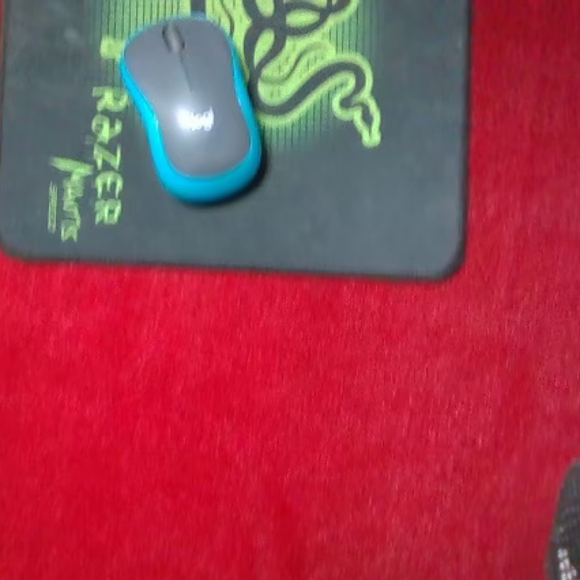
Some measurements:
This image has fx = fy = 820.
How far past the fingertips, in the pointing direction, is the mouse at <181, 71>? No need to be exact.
32 cm

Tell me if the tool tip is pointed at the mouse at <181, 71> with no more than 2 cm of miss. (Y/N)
N

